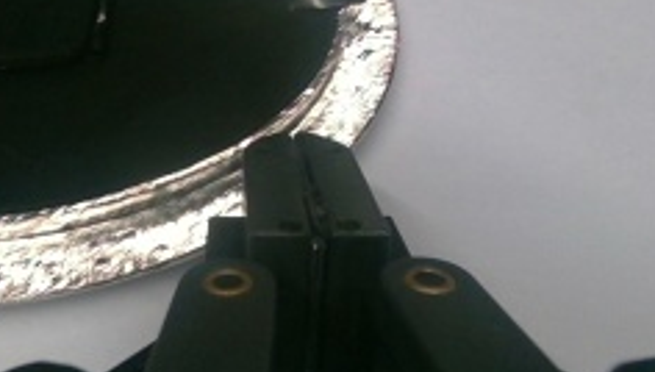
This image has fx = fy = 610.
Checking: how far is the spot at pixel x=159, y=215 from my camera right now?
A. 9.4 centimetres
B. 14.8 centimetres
A
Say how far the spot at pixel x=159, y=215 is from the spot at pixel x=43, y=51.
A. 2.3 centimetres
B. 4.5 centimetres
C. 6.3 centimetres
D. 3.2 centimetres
B
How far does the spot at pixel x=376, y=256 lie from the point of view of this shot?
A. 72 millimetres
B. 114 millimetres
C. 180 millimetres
A
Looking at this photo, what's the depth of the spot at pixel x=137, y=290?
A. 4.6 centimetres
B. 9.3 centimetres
B
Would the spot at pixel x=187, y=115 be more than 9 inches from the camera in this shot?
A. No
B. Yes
A
